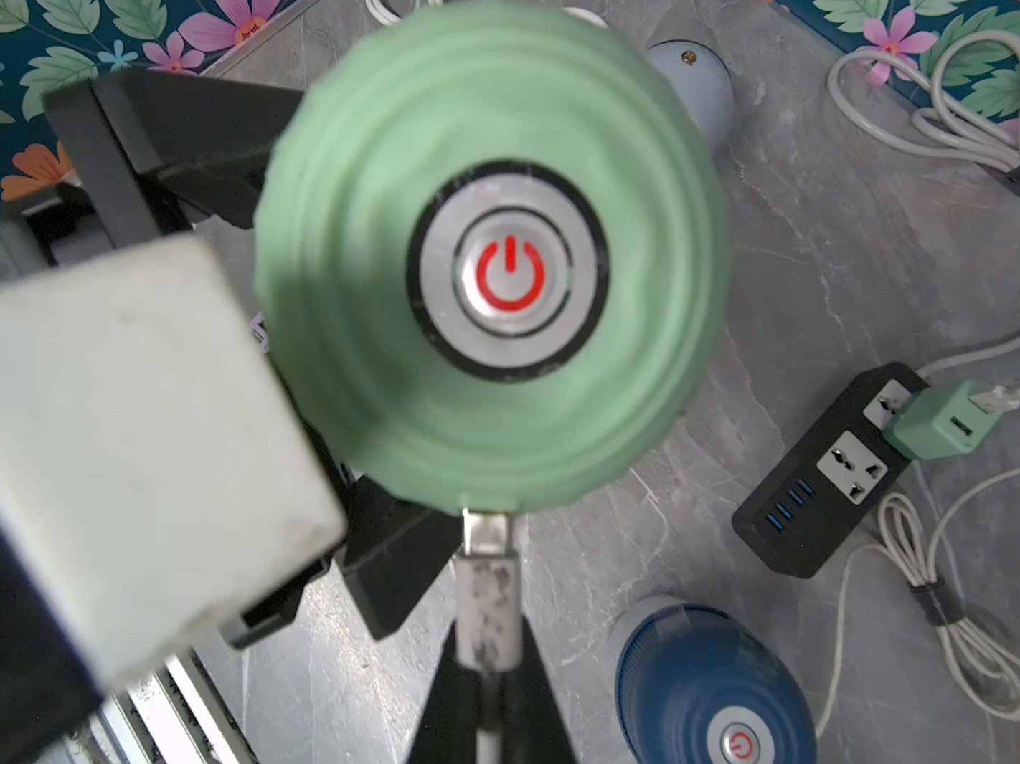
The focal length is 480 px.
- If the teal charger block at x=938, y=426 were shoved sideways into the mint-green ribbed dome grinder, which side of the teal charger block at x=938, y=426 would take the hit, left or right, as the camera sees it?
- left
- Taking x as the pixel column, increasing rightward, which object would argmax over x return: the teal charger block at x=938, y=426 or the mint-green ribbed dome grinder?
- the teal charger block
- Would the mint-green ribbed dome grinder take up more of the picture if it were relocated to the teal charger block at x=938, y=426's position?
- no
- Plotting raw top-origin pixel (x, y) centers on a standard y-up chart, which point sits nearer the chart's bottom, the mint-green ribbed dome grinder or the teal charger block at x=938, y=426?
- the mint-green ribbed dome grinder
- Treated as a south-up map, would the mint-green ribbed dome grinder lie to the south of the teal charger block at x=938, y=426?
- yes
